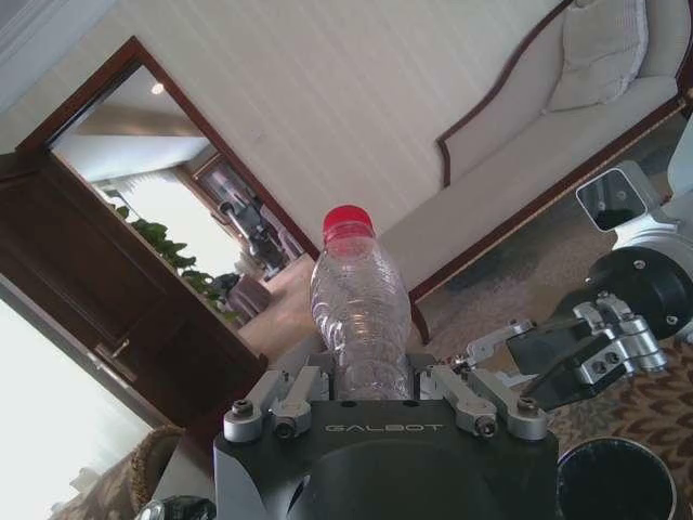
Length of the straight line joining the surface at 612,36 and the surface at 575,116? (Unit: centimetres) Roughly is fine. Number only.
36
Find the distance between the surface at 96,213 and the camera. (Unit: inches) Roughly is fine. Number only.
94
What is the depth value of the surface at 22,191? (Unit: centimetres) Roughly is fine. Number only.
209
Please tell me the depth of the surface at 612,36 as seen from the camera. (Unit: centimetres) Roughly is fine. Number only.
194
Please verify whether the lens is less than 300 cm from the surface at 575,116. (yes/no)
yes
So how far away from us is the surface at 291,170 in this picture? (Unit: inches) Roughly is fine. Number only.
99
